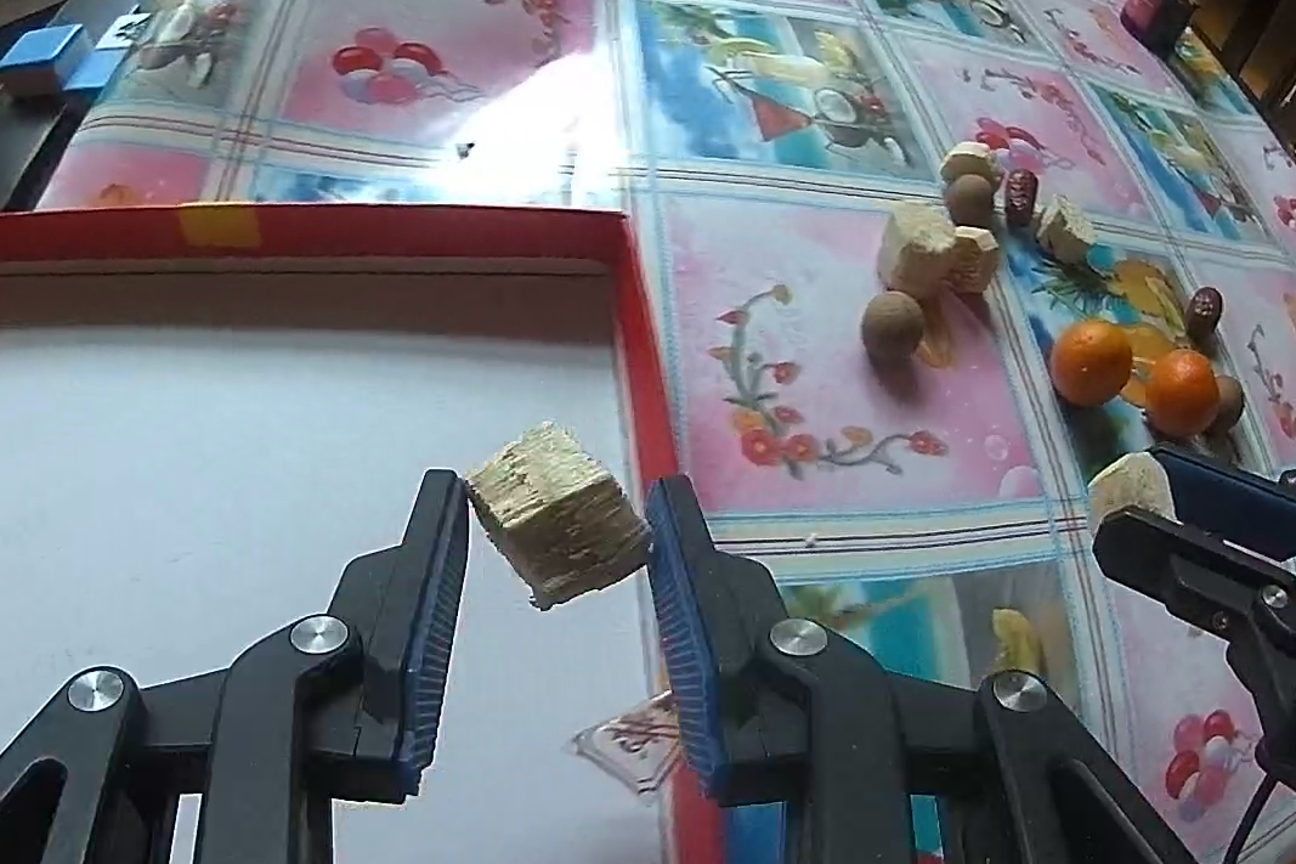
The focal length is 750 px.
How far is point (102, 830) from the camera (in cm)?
4.7
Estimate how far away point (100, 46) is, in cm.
29.3
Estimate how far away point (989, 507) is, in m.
0.210
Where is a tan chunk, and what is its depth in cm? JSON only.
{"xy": [559, 517], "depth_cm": 10.8}
